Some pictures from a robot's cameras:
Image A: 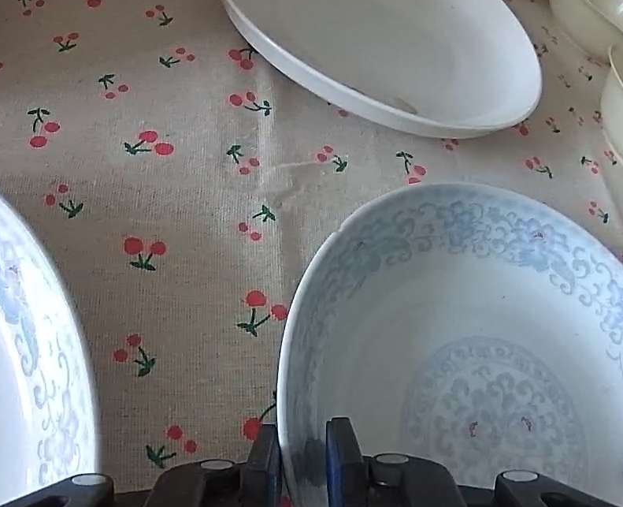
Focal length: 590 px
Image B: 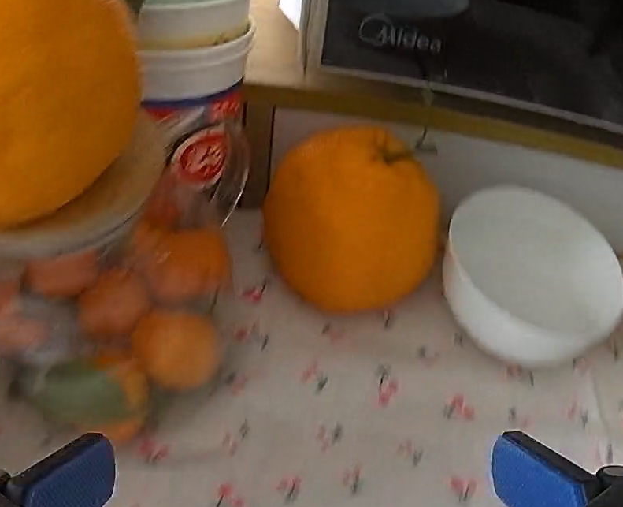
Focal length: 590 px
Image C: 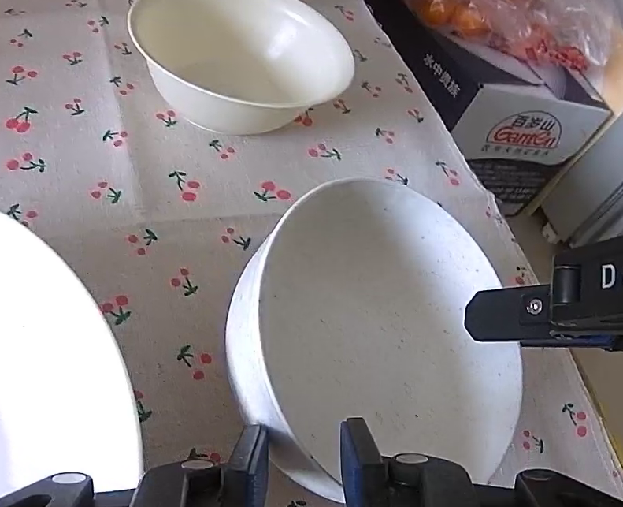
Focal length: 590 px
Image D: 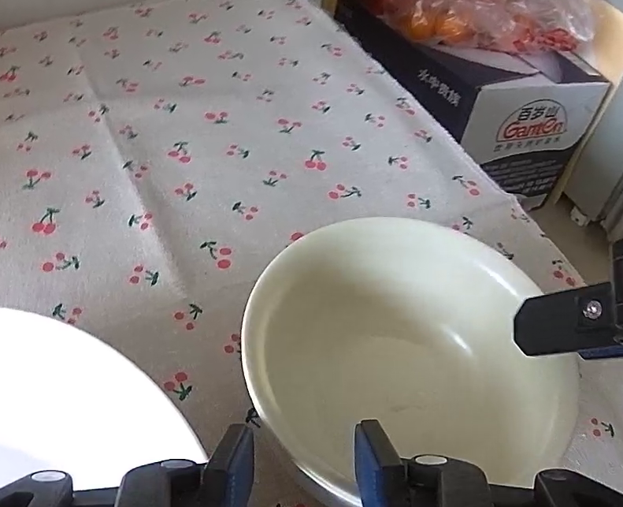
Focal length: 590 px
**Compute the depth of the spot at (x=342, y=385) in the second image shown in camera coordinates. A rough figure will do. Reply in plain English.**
Approximately 11 in.

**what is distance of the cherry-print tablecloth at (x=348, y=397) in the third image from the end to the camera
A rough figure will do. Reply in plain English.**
Roughly 11 in from the viewpoint.

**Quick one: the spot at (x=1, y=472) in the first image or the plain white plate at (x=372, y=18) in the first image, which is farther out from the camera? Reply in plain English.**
The plain white plate at (x=372, y=18) in the first image, it's more distant.

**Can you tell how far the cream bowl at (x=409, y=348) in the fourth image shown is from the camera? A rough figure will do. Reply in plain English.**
Approximately 8 in.

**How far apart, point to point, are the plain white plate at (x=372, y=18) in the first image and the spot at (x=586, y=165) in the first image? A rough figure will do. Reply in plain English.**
6 in or so.

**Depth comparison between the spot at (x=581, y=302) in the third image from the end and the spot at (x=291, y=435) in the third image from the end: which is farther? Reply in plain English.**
The spot at (x=581, y=302) in the third image from the end is deeper.

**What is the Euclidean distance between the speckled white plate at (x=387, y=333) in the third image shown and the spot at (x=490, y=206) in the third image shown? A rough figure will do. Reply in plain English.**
Roughly 6 in.

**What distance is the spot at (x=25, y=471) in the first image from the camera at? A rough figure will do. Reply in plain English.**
Its depth is about 5 in.

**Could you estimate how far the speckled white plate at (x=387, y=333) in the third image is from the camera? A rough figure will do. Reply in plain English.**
It's 8 in away.

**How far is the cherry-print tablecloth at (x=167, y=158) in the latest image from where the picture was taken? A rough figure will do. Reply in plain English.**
12 in.

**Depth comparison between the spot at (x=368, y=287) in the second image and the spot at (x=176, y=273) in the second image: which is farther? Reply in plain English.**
Probably the spot at (x=368, y=287) in the second image.

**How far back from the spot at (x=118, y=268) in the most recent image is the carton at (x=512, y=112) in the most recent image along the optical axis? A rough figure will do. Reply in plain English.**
Looks like 15 in.

